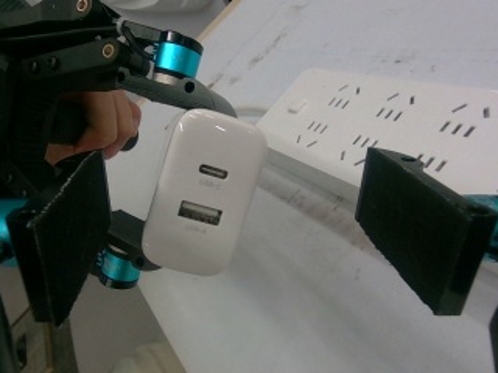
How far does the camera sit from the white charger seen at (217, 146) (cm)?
Approximately 9.4 cm

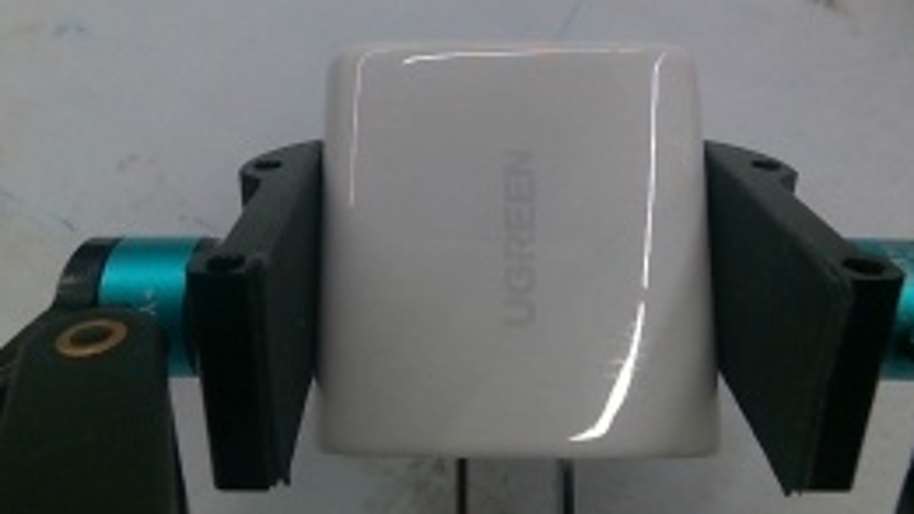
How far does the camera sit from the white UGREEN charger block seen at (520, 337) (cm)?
Approximately 9.2 cm

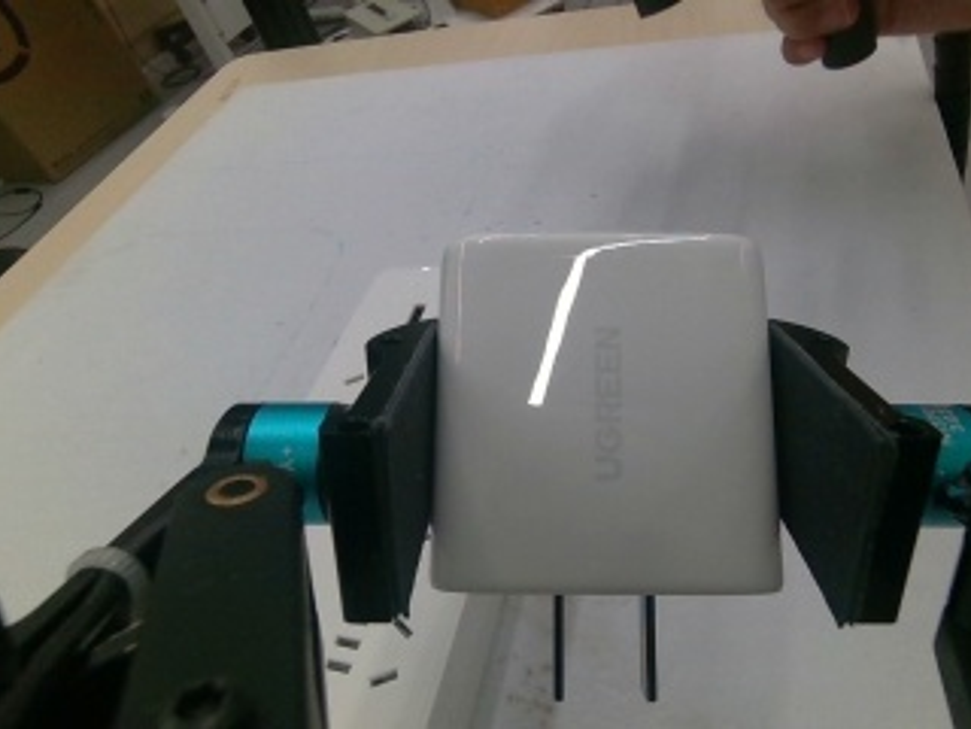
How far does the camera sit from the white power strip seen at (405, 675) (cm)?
Approximately 17.4 cm

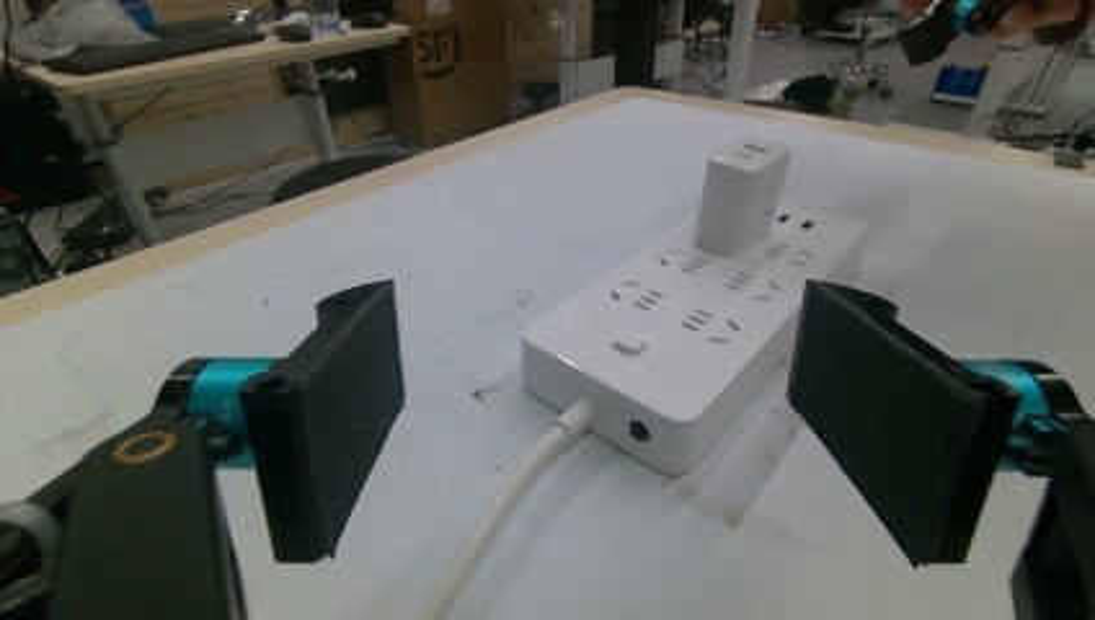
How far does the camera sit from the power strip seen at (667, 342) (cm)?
Approximately 23.8 cm

